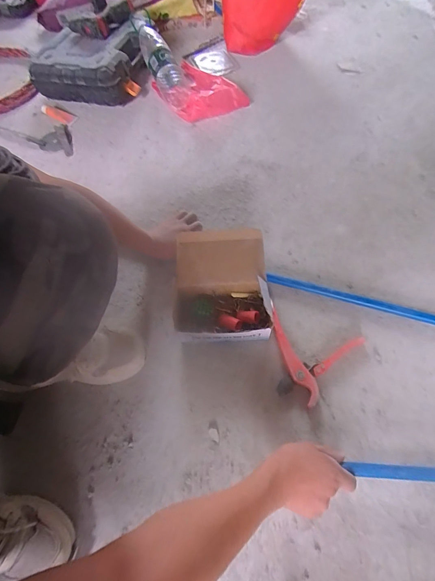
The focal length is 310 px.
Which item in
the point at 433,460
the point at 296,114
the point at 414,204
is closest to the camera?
the point at 433,460

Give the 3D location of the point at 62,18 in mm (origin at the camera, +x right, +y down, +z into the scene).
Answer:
(-652, -1142, 1277)

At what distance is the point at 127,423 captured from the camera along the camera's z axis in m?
0.57

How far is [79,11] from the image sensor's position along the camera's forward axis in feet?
3.99

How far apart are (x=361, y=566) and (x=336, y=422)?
0.20 m

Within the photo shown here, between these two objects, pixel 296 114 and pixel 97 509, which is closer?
pixel 97 509

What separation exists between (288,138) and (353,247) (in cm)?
40.5

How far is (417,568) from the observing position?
1.515 ft

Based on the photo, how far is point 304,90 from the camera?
105.0cm

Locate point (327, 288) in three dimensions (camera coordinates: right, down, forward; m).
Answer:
(0.238, -0.004, 0.671)

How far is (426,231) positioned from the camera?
74.4 centimetres

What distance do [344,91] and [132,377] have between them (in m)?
1.10

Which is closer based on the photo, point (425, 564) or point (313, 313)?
point (425, 564)

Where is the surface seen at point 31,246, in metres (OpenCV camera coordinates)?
(-0.121, -0.029, 0.200)

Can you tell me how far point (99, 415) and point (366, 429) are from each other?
1.586 feet

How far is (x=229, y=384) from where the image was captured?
60.3 centimetres

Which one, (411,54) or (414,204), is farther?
(411,54)

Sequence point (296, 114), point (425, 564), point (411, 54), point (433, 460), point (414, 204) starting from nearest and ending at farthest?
1. point (425, 564)
2. point (433, 460)
3. point (414, 204)
4. point (296, 114)
5. point (411, 54)

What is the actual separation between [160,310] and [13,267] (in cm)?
48.7

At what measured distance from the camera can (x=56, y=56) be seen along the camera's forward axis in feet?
3.24

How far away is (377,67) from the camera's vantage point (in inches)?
43.16

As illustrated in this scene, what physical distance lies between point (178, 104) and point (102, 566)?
1107mm

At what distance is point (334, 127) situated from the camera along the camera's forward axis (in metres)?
0.91
